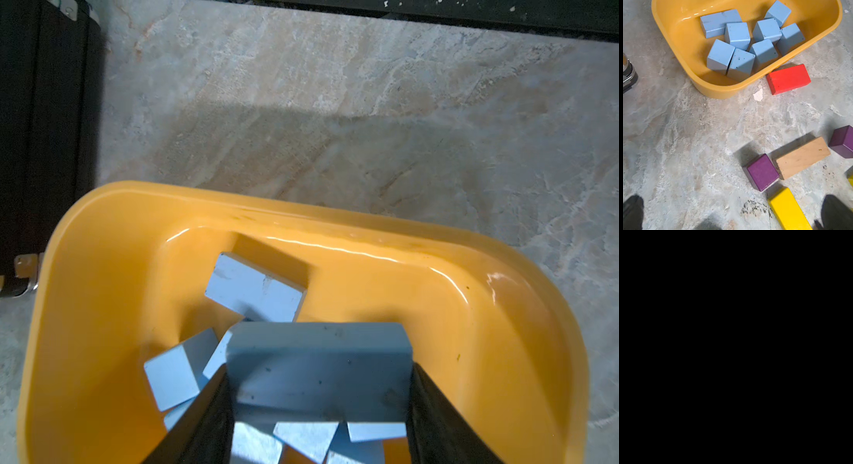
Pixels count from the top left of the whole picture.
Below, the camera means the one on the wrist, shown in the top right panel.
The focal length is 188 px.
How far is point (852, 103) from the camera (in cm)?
29.8
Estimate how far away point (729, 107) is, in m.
0.267
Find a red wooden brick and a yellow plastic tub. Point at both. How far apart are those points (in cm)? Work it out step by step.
Red wooden brick: pixel (787, 78), depth ≈ 27.9 cm
Yellow plastic tub: pixel (670, 11), depth ≈ 26.8 cm
Gap across the image ≈ 19.3 cm
Depth gap = 27.9 - 26.8 = 1.1 cm
Distance = √(gap across the image² + depth gap²) = √(19.3² + 1.1²) = 19.3 cm
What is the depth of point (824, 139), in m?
0.272
